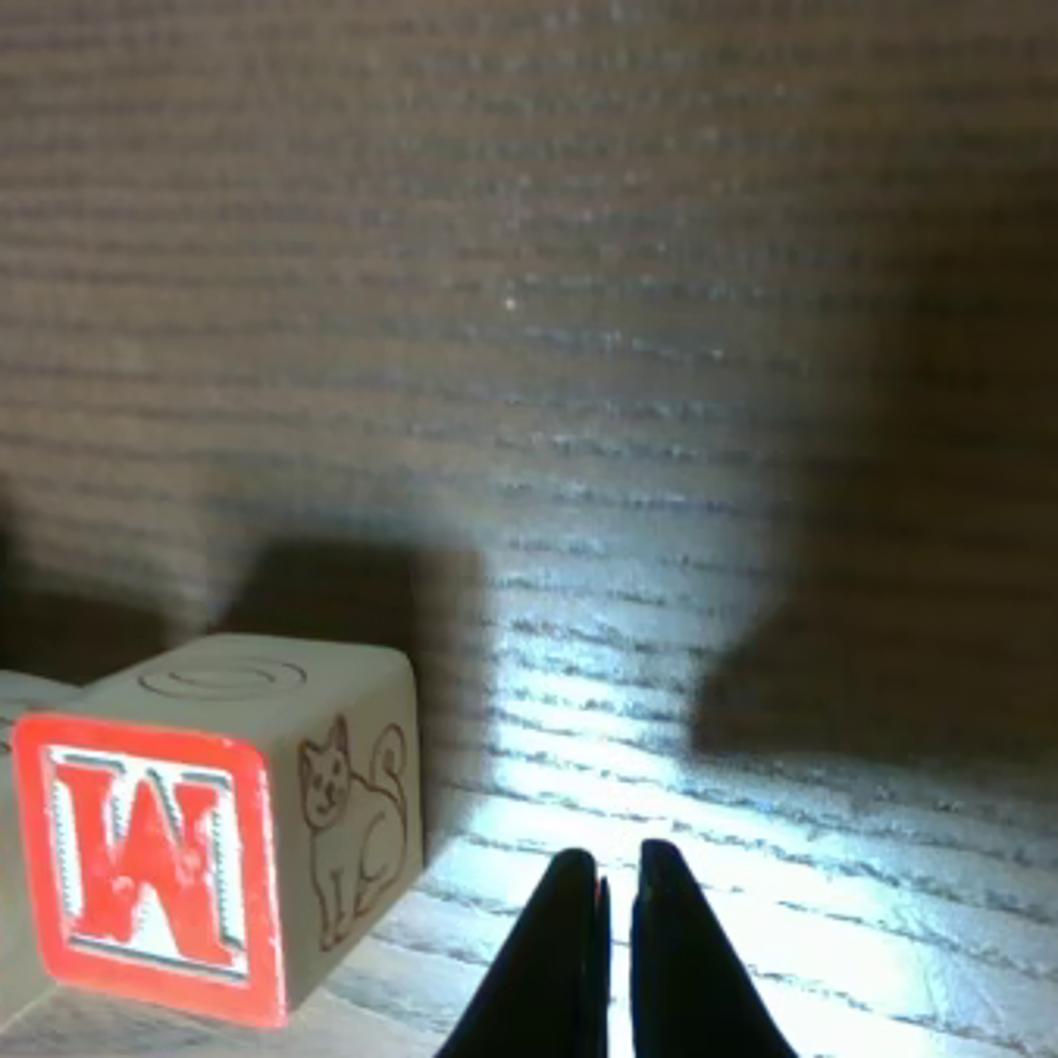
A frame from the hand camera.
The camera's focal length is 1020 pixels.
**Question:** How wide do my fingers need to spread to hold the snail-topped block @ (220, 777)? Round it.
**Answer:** 0.04m

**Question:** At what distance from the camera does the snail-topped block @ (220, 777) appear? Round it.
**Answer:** 0.09m

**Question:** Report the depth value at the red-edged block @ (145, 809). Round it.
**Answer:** 0.10m

